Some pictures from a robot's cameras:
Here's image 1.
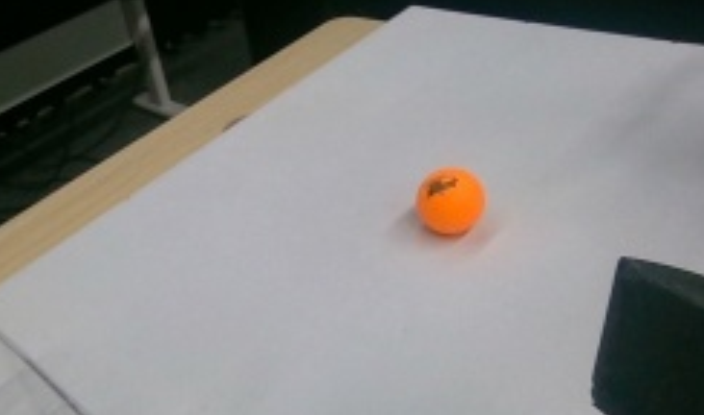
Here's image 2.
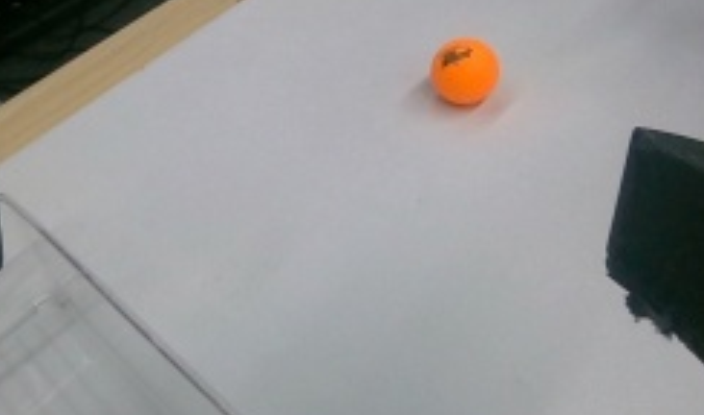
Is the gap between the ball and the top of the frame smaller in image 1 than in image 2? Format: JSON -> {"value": "no"}
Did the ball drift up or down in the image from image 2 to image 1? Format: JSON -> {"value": "down"}
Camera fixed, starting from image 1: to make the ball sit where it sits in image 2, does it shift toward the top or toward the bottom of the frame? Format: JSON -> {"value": "toward the top"}
